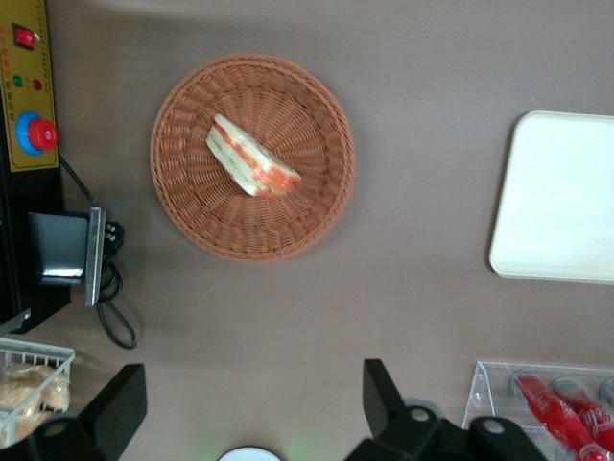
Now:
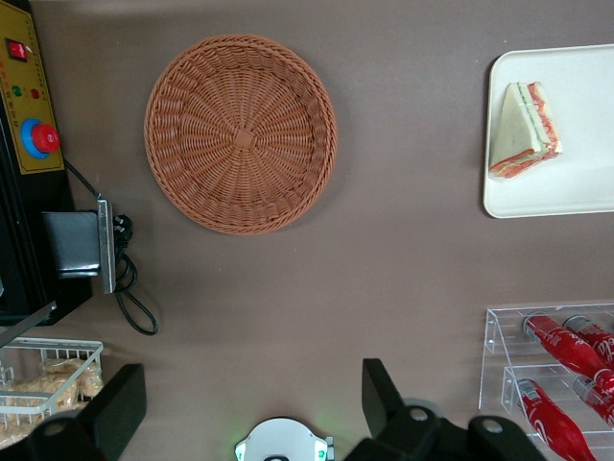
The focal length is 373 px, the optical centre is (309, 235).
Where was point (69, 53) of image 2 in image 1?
[80, 45]
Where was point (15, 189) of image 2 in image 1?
[2, 188]
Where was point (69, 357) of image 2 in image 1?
[36, 363]
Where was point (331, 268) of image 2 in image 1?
[326, 303]
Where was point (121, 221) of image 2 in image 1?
[113, 229]
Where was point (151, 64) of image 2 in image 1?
[167, 70]
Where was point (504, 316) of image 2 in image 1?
[492, 370]
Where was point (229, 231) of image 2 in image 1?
[227, 256]
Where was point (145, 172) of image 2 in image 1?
[145, 180]
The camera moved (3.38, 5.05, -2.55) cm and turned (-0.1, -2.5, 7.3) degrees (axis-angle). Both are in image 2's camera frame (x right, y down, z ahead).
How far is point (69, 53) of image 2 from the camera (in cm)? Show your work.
In image 1: (80, 45)
Lens distortion: small
Corrected for the turn = (80, 45) rotated by (0.1, 2.5, -7.3) degrees = (80, 78)
Disparity in y = 78 - 53 = 25 px
Pixels from centre = 78 - 235 = -157 px
Depth = (focal length · move down - pixels from centre · move ahead) / disparity = (373 · 5.05 - (-157) · (-2.55)) / 25 = (1883.65 - 400.35) / 25 = 1483.3 / 25 = 59.3 cm
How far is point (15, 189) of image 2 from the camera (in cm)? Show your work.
In image 1: (2, 188)
Lens distortion: small
Corrected for the turn = (2, 188) rotated by (0.1, 2.5, -7.3) degrees = (25, 226)
Disparity in y = 226 - 189 = 37 px
Pixels from centre = 226 - 235 = -9 px
Depth = (focal length · move down - pixels from centre · move ahead) / disparity = (373 · 5.05 - (-9) · (-2.55)) / 37 = (1883.65 - 22.95) / 37 = 1860.7 / 37 = 50.3 cm
